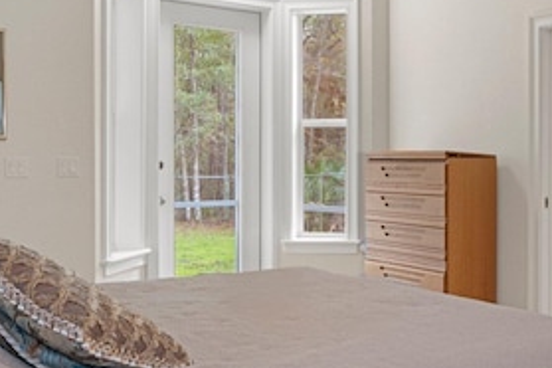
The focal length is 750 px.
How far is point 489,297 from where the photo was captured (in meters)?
4.73

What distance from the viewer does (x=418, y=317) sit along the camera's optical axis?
1.96 m

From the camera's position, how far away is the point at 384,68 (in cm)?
571

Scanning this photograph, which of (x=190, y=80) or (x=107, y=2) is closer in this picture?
(x=107, y=2)

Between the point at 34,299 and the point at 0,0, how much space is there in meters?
3.48

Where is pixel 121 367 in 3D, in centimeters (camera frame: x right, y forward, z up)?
(-28, 147, -34)

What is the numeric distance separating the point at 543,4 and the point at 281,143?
2309mm

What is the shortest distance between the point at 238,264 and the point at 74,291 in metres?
4.56

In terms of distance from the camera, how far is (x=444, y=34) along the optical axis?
5187mm

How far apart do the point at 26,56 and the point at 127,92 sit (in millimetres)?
863

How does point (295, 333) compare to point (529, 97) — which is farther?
point (529, 97)

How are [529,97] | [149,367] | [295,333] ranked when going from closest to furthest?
[149,367]
[295,333]
[529,97]

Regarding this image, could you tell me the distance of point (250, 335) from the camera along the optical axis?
1.83 m

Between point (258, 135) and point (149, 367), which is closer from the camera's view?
point (149, 367)

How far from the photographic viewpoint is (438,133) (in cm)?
526

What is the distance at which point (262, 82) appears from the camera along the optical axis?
600cm

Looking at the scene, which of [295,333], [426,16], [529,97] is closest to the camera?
[295,333]

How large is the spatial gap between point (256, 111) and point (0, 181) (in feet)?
6.80

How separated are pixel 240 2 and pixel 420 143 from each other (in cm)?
171

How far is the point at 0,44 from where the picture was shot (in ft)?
14.8

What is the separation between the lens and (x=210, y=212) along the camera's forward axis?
231 inches

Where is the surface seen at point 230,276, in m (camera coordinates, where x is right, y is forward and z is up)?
(-0.15, 2.82, -0.33)

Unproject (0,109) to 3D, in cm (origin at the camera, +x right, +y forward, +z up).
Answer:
(-149, 451, 41)
